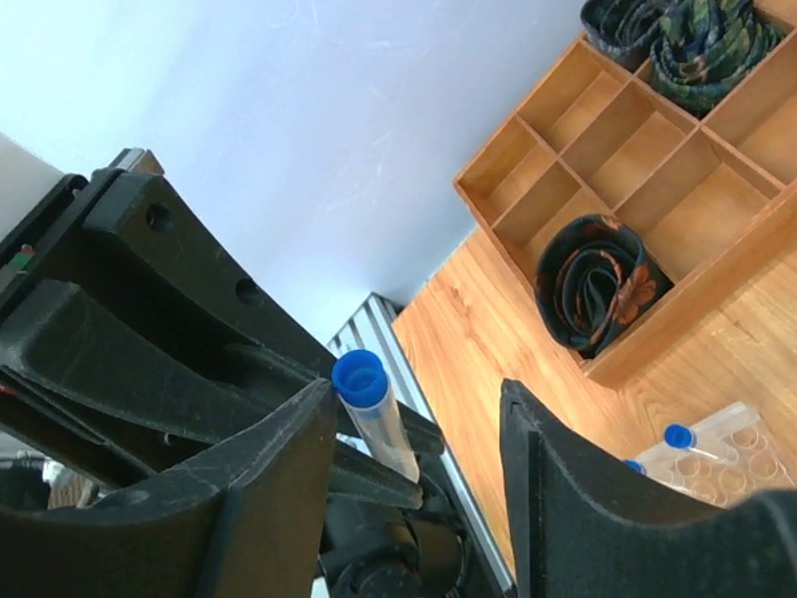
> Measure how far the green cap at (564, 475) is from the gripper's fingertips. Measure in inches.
Not visible.
